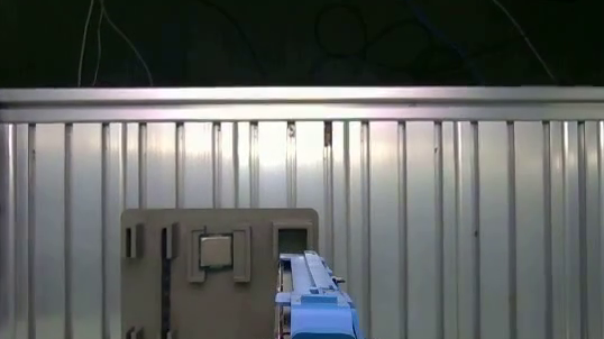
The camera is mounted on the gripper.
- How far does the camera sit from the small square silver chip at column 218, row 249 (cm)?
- 46.0 cm
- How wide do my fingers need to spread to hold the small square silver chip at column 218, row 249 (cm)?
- 3.3 cm
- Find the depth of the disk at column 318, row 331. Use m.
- 0.122 m
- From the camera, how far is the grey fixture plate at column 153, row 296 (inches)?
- 18.4 in
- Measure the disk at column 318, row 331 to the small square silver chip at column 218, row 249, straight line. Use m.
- 0.347 m
